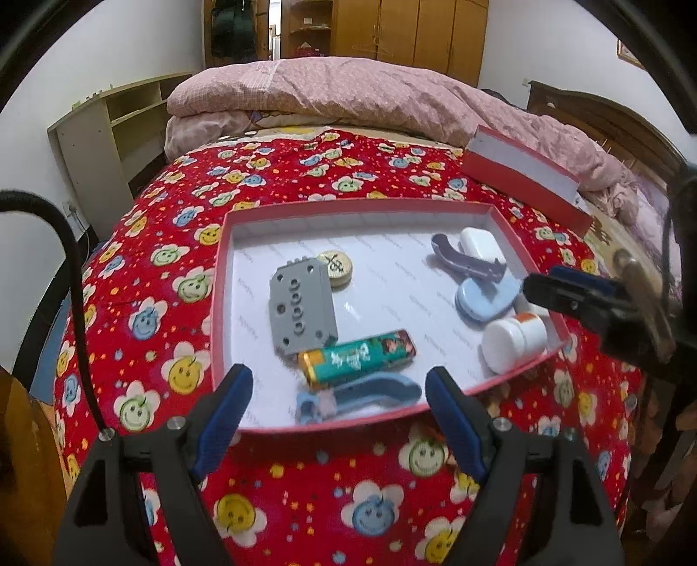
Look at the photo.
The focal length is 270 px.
Given that the blue clip at (357, 396) won't move, must the shallow red box at (220, 279) go left or right to reach it?
Right

With the purple clip at (468, 261) as the goal, is the required motion of the shallow red box at (220, 279) to the left or to the right in the image?
Right

Keeping the green battery where it is, which way must the white bottle be moved to reach it, right or left?
Left

